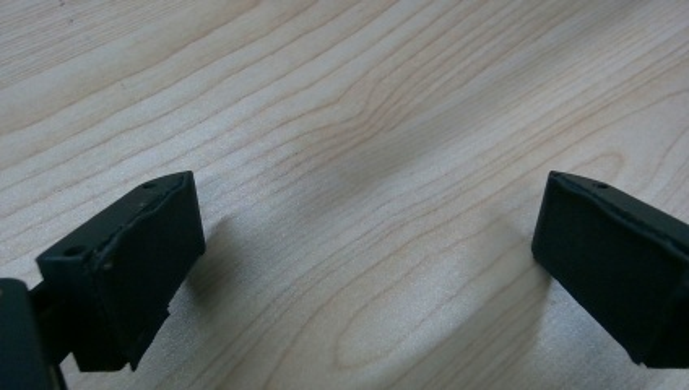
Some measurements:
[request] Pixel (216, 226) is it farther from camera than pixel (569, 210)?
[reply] Yes
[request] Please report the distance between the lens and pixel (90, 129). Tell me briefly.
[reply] Depth: 4.5 inches.
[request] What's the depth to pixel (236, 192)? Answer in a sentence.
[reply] Pixel (236, 192) sits about 4.3 inches away.
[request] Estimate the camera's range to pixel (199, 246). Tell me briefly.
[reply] 3.4 inches or so.
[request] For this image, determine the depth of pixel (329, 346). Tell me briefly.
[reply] Looks like 3.7 inches.
